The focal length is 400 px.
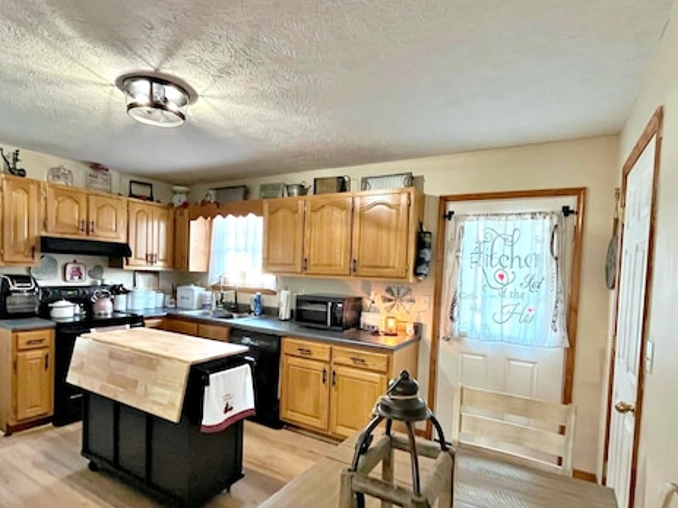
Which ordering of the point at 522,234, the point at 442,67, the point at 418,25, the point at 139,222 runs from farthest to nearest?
the point at 139,222
the point at 522,234
the point at 442,67
the point at 418,25

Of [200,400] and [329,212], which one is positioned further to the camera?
[329,212]

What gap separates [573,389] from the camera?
2.98 meters

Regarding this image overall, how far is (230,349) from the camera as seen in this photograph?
2442 mm

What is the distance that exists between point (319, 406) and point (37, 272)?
3.04 m

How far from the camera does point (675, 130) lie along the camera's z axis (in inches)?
56.5

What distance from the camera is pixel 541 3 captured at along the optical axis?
5.27 ft

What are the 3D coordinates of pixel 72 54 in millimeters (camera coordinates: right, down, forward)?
(-1288, -948, 2012)

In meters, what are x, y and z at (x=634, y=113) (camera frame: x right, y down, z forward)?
(1.69, -0.79, 2.43)

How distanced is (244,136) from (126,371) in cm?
192

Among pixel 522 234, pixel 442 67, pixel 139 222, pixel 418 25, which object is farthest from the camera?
pixel 139 222

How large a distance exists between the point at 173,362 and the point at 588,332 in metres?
2.88

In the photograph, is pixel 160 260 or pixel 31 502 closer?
pixel 31 502

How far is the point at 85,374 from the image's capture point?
2.54 m

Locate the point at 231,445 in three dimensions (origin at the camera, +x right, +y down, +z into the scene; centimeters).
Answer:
(-70, 126, 249)

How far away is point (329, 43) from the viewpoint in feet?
6.20

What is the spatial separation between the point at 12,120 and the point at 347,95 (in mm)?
2489

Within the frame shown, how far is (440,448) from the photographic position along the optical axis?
3.04 ft

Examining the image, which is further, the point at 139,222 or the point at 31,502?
the point at 139,222

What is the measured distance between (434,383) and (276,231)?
211cm

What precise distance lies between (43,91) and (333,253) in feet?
7.76

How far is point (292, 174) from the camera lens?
439cm

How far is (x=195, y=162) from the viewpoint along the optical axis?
4.09 m
